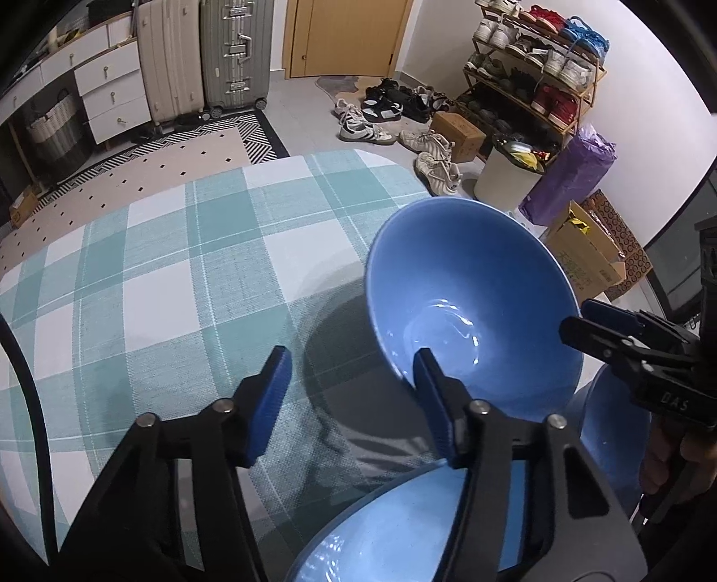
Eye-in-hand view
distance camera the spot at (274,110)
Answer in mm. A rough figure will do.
1572mm
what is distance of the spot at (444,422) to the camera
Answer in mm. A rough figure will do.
72mm
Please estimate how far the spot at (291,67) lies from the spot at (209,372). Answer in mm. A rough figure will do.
2552mm
